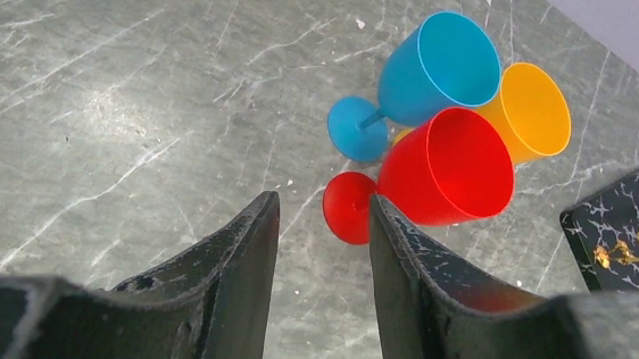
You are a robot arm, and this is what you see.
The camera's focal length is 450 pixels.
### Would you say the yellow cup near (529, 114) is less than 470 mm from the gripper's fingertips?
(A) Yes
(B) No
A

